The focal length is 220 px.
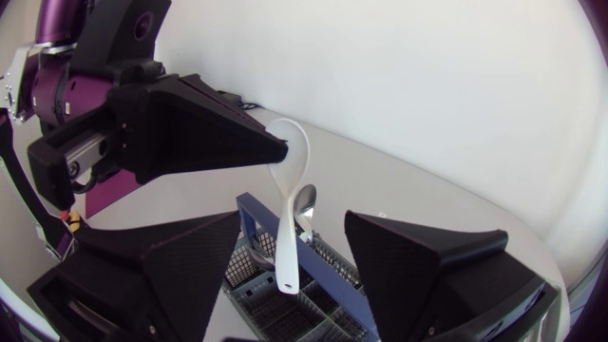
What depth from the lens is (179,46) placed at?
150.7 centimetres

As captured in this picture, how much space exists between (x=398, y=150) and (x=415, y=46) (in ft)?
1.138

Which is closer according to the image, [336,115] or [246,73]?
[336,115]

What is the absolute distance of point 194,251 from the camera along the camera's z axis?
0.063m

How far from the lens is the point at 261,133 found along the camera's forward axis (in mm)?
108

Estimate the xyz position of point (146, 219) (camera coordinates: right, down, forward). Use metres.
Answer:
(-0.388, 0.157, 0.452)

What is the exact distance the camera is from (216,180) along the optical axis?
59.5 cm

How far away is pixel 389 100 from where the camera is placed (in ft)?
2.031

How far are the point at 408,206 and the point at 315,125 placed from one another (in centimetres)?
51.0

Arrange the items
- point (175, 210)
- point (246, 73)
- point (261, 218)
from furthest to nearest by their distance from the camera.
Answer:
point (246, 73) → point (175, 210) → point (261, 218)

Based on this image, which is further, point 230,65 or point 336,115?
point 230,65

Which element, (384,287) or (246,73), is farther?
(246,73)

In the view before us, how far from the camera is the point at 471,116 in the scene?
1.471 ft

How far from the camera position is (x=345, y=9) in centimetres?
56.2

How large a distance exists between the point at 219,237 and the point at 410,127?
668 mm

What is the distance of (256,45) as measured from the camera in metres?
0.896

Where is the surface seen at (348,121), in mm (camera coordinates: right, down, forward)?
(192, -142, 762)

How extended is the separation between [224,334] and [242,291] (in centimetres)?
12.3

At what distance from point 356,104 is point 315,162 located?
0.837 ft

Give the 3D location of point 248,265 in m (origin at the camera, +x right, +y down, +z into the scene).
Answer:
(-0.072, 0.162, 0.299)

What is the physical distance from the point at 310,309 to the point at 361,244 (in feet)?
0.690

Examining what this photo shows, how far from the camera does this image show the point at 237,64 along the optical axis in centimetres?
106.2

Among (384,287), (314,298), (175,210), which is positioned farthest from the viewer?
(175,210)
